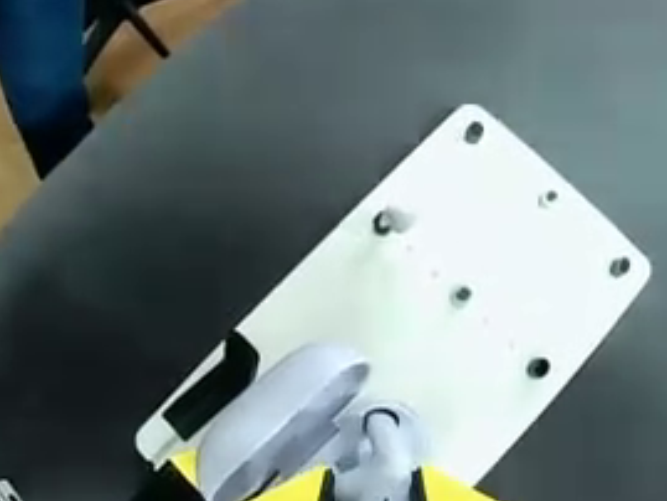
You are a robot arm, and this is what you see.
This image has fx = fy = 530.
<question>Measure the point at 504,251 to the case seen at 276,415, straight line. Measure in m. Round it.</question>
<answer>0.21 m</answer>
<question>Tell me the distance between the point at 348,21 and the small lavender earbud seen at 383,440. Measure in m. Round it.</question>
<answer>0.31 m</answer>
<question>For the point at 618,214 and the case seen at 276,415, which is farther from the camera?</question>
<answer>the point at 618,214</answer>
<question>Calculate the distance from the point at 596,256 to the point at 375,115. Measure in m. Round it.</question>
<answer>0.16 m</answer>
